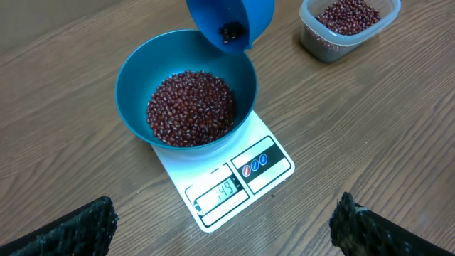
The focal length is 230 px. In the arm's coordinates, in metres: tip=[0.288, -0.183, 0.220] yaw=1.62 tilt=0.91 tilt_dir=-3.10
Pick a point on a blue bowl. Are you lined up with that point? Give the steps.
Blue bowl: pixel (179, 50)
Spot straight below the gripper: (225, 231)
Gap right in the picture: about -0.068 m
Gap up in the picture: about 0.229 m
Picture right, in the arm's axes = (cos(yaw), sin(yaw)) = (cos(1.62), sin(1.62)) = (-0.049, 0.999)
Picture up, in the arm's axes = (-sin(yaw), cos(yaw)) = (-0.999, -0.049)
Move = gap right * picture right + gap up * picture up = -0.068 * (-0.049, 0.999) + 0.229 * (-0.999, -0.049) = (-0.225, -0.079) m
Goal = tip + move = (0.288, -0.183) + (-0.225, -0.079) = (0.063, -0.262) m
Length of the move = sqrt((-0.225)^2 + (-0.079)^2) = 0.238 m
Lined up (within 0.02 m)? 0.238 >= 0.02, so no
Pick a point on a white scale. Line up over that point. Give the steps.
White scale: pixel (223, 176)
Spot straight below the gripper: (225, 231)
Gap right in the picture: about -0.003 m
Gap up in the picture: about 0.067 m
Picture right, in the arm's axes = (cos(yaw), sin(yaw)) = (cos(1.62), sin(1.62)) = (-0.049, 0.999)
Picture up, in the arm's axes = (-sin(yaw), cos(yaw)) = (-0.999, -0.049)
Move = gap right * picture right + gap up * picture up = -0.003 * (-0.049, 0.999) + 0.067 * (-0.999, -0.049) = (-0.067, -0.006) m
Goal = tip + move = (0.288, -0.183) + (-0.067, -0.006) = (0.221, -0.189) m
Length of the move = sqrt((-0.067)^2 + (-0.006)^2) = 0.067 m
Lined up to begin with (within 0.02 m)? 0.067 >= 0.02, so no
